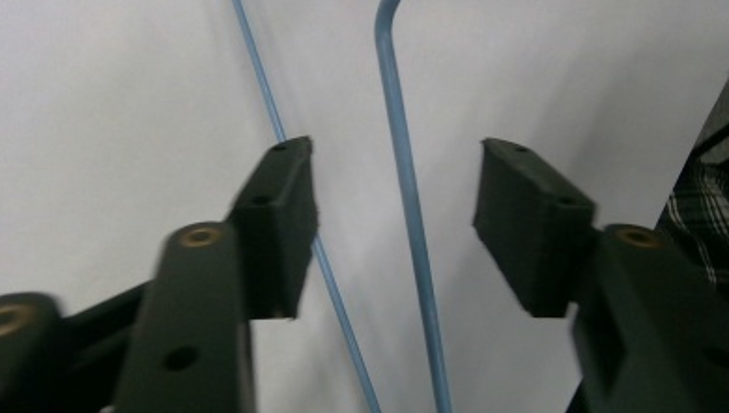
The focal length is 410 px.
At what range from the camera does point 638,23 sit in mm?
258

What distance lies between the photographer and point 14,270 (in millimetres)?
179

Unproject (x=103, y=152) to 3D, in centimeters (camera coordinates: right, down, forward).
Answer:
(-12.5, -2.6, 19.7)

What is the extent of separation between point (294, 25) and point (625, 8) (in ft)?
0.700

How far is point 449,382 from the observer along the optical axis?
0.615 feet

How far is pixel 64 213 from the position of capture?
188 millimetres

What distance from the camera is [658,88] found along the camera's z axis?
9.70 inches

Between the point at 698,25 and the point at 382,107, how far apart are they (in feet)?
0.740

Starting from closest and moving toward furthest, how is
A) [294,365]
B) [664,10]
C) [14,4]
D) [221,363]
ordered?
[221,363]
[294,365]
[14,4]
[664,10]

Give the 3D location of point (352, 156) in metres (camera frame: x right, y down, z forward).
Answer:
(-0.006, -0.026, 0.212)

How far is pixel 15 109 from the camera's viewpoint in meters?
0.198

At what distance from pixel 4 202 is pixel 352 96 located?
0.170m

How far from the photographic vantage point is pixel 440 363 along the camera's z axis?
0.187m

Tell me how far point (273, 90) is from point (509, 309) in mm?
165

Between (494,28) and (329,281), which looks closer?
(329,281)

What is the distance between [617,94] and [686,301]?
226mm

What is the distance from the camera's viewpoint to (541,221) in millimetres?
80

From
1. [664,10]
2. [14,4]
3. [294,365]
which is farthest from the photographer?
[664,10]

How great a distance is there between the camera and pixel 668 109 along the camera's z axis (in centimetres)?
24.3

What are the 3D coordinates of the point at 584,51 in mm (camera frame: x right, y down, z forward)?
(136, -96, 247)

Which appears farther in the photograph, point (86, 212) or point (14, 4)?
point (14, 4)
